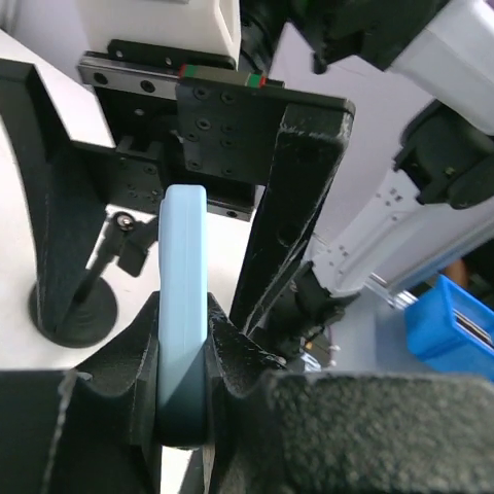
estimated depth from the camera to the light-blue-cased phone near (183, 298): 102 millimeters
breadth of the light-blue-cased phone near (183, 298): 12 millimeters
